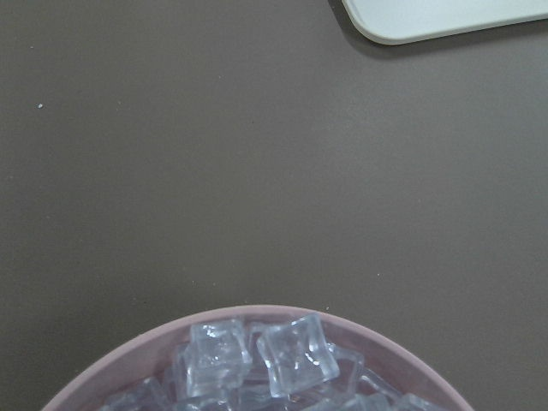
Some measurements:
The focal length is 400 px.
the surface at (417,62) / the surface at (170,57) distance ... 20.7 centimeters.
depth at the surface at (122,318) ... 24.4 centimeters.
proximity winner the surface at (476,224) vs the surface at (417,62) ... The surface at (476,224).
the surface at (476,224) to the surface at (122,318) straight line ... 24.8 centimeters.
